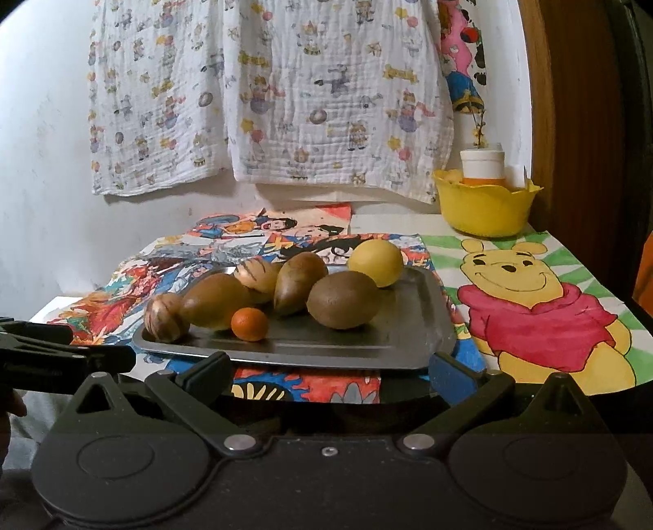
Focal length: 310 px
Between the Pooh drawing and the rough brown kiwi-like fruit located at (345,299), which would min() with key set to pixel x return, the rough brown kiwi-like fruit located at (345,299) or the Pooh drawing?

The rough brown kiwi-like fruit.

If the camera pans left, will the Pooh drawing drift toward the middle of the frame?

No.

